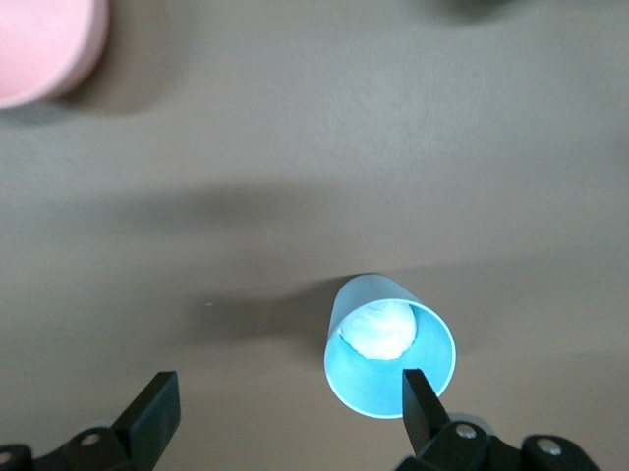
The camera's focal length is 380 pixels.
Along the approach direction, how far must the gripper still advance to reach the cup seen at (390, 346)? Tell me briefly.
Roughly 0.104 m ahead of the tips.
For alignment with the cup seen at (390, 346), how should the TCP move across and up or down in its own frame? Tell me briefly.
Shift 0.064 m to the right and 0.031 m down.
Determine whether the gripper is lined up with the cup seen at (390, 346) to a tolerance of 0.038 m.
no
